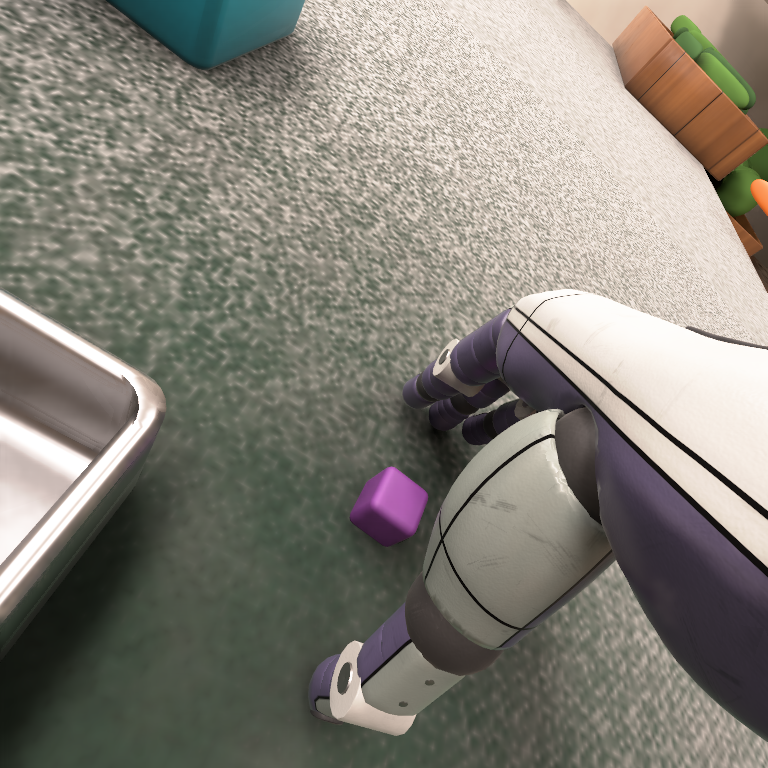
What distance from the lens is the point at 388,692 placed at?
10.3 cm

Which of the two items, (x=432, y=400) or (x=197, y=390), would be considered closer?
(x=197, y=390)

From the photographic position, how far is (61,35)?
21.7 cm

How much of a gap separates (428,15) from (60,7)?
477 mm

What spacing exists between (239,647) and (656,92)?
152.9 cm

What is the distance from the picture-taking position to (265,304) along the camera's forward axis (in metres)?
0.202

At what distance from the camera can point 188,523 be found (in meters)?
0.142

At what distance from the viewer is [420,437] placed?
0.212m

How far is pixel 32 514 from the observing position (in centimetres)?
11.9

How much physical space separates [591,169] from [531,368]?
0.629 metres

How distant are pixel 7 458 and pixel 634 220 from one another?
67.7 centimetres

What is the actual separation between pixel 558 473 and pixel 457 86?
52.7 cm

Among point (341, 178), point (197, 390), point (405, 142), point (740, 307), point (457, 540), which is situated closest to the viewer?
point (457, 540)

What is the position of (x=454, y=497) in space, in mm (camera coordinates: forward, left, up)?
(91, -14, -22)

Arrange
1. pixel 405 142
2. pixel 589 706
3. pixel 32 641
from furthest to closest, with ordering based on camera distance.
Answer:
pixel 405 142, pixel 589 706, pixel 32 641

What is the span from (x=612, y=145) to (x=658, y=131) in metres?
0.531

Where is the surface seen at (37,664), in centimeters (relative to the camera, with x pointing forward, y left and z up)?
(11.0, 8.1, -6.6)

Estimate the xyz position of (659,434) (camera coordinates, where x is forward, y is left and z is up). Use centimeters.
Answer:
(6.3, -3.7, -0.7)

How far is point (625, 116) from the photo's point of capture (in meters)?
0.984

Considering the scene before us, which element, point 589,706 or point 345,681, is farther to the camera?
point 589,706

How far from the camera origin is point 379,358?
22.3cm

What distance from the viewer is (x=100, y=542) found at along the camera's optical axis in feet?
0.421

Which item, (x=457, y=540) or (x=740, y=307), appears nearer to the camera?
(x=457, y=540)
